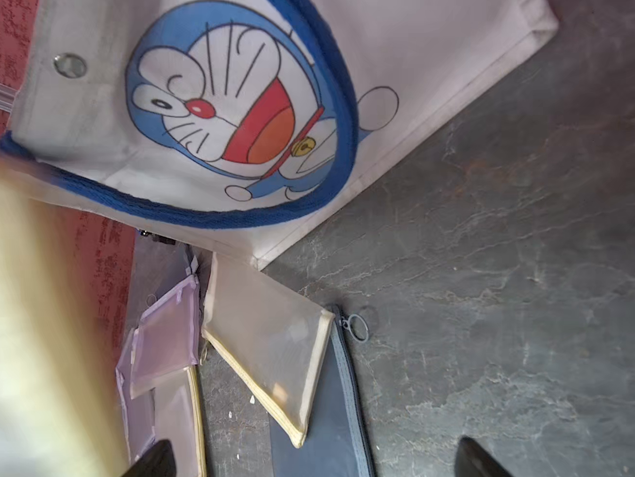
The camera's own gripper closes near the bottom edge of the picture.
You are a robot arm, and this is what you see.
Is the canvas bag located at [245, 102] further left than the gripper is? Yes
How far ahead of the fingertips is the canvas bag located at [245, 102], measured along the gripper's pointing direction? 156 millimetres or so.
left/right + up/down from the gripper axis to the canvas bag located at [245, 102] You'd move 40 millimetres to the left and 87 millimetres up.
